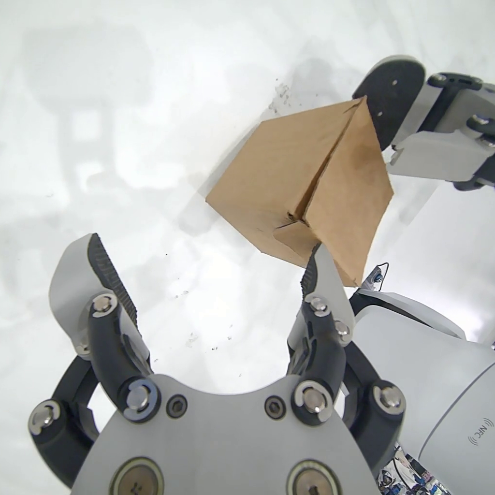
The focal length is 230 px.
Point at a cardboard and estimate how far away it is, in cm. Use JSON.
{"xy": [307, 180], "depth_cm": 11.5}
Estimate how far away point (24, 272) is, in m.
0.16
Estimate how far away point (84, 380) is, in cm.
7.8
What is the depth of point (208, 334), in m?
0.25
